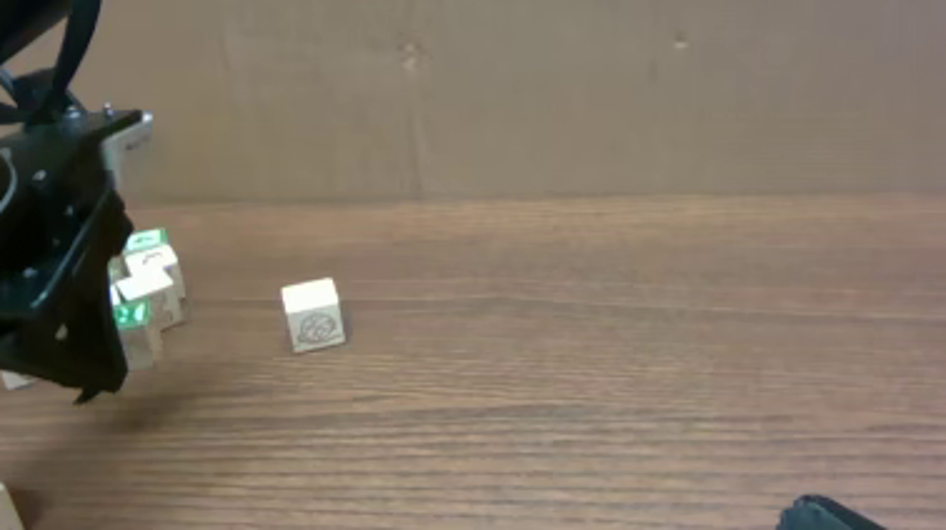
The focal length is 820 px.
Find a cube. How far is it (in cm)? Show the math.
Location: (311, 306)
Opposite edges: (307, 284), (320, 346)
Apparent size = √((320 − 307)² + (346 − 284)²) = 63 px
Real size ≈ 3.6 cm
Depth = focal length × real size / apparent size = 820 × 3.6 / 63 = 46.9 cm
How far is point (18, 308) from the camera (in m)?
0.29
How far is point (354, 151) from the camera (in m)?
0.65
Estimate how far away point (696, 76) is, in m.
0.56
